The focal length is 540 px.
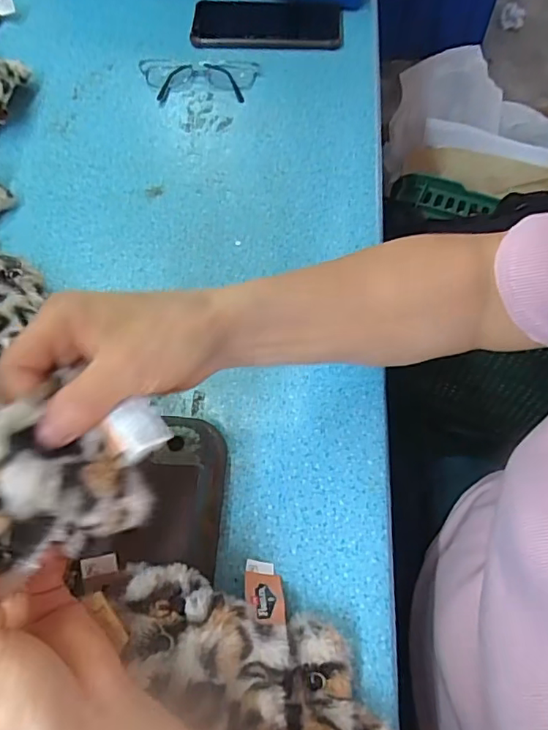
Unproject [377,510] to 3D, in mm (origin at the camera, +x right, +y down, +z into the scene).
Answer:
(68, 96, 349)

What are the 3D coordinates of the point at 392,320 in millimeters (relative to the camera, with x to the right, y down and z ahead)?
(70, -26, 315)

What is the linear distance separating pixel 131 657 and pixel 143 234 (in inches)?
13.42

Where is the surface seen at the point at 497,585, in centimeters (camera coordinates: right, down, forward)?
(12.7, 12.6, 30.0)

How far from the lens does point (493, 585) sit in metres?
0.305

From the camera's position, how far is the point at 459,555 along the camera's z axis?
0.423 metres

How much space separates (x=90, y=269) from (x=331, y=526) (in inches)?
11.49

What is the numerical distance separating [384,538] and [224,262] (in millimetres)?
256

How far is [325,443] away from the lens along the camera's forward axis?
1.204 ft

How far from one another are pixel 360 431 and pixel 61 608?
215 mm

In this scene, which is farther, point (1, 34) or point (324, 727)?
point (1, 34)

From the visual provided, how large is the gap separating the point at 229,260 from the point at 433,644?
346 millimetres

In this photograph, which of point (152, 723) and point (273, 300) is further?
point (273, 300)

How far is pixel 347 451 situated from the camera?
366 millimetres

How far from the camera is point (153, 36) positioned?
1.997 ft

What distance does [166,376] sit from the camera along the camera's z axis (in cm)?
24.2

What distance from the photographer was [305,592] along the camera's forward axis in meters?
0.324

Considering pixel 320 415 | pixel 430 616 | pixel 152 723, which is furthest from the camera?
pixel 430 616

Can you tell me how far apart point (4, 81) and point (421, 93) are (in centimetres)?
77.9

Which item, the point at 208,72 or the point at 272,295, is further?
the point at 208,72

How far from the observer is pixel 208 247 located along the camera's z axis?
1.537 ft

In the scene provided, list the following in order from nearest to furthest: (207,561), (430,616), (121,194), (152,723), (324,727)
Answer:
(152,723), (324,727), (207,561), (430,616), (121,194)

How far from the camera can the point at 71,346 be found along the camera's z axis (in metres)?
0.243
